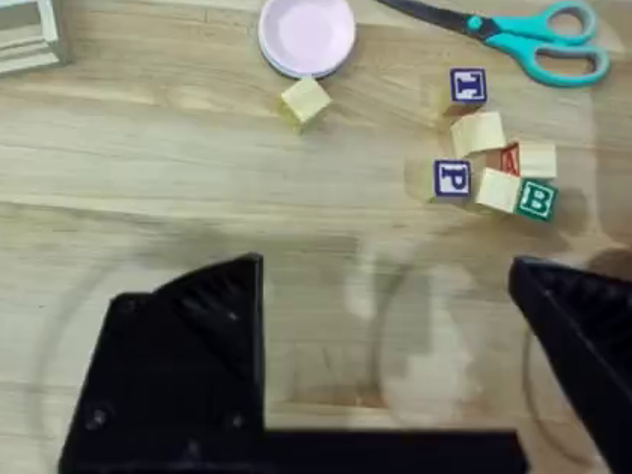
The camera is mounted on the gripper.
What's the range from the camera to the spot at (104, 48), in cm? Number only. 45.2
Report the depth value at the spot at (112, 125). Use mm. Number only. 442
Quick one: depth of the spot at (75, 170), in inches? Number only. 17.0
